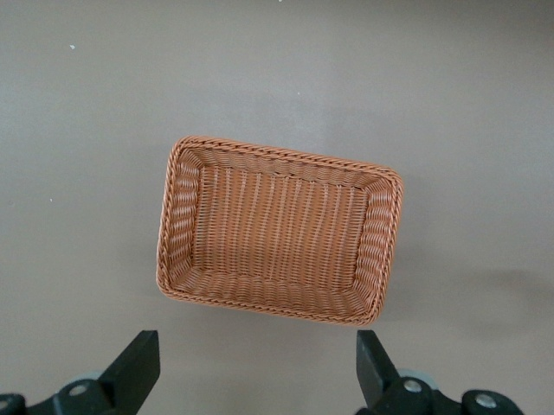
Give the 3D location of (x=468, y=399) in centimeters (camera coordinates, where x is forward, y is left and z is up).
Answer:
(9.6, -5.5, -5.5)

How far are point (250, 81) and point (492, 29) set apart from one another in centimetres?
39.5

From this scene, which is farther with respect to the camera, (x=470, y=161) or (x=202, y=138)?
(x=470, y=161)

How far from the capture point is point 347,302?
547 millimetres

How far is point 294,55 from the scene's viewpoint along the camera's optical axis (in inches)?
20.97

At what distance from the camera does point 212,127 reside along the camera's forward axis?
1.781ft

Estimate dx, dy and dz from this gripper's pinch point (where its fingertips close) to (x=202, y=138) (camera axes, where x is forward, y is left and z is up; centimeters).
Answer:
(30.4, 9.8, 16.4)

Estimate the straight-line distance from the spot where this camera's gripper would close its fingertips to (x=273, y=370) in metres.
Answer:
0.478

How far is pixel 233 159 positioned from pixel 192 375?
387 millimetres

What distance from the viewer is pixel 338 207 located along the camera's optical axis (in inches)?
22.01

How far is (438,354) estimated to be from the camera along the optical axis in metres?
0.591

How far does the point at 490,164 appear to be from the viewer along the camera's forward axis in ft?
1.823

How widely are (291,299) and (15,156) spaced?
0.509 m

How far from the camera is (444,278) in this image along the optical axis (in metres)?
0.577

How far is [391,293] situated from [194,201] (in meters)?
0.369

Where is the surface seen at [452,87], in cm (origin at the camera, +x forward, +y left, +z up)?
(54.1, -28.0, 20.1)

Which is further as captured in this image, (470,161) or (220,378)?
(220,378)

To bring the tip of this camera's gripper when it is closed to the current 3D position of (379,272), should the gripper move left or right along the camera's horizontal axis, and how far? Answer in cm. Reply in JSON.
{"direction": "right", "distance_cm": 16.1}

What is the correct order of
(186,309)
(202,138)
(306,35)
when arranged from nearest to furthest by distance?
1. (202,138)
2. (306,35)
3. (186,309)

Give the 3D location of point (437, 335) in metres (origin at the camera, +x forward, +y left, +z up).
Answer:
(0.587, -0.278, -0.219)

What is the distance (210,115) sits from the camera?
54.1 cm

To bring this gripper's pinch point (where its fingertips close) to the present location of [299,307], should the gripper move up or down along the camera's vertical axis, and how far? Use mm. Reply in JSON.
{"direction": "down", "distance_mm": 89}

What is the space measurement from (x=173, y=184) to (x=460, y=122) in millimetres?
466

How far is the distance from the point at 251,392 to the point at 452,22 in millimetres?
707

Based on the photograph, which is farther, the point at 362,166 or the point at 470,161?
the point at 470,161

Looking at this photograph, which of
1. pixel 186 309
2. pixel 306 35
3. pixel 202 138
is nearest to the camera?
pixel 202 138

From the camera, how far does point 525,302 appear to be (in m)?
0.584
